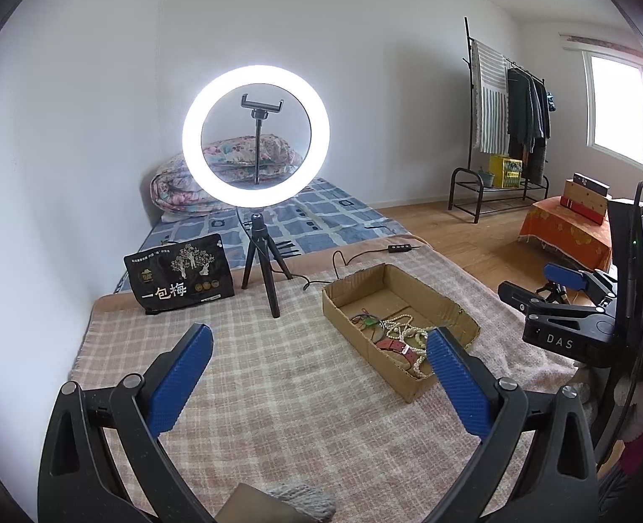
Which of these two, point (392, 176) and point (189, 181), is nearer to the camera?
point (189, 181)

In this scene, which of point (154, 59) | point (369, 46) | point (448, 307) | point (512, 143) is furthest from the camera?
point (512, 143)

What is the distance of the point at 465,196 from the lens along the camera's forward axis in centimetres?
215.3

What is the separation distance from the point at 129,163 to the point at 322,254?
2.886 feet

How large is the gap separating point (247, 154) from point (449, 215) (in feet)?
5.192

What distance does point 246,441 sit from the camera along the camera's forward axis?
275 millimetres

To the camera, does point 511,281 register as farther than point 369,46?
No

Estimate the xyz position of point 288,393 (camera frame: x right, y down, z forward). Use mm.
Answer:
(-48, 195, 346)

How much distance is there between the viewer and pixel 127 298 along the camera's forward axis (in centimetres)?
52.6

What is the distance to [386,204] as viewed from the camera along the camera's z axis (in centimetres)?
200.7

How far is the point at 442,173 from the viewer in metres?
2.035

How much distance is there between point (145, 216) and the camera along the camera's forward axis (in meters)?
0.965

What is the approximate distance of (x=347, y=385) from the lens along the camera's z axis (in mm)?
356

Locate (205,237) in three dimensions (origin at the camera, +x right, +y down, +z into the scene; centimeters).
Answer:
(-24.0, -4.8, 49.9)

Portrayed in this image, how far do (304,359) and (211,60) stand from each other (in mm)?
1659

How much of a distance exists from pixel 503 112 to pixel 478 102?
0.366 m

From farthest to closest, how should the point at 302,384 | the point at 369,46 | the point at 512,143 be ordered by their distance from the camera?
1. the point at 512,143
2. the point at 369,46
3. the point at 302,384

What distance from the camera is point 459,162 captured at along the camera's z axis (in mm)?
2038

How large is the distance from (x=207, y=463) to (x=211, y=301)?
0.368m

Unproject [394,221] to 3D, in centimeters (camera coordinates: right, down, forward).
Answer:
(27.4, -14.8, 93.4)

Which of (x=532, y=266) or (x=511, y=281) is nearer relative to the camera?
(x=511, y=281)

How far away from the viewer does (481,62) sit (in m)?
1.226

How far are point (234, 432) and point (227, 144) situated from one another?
1.137 metres
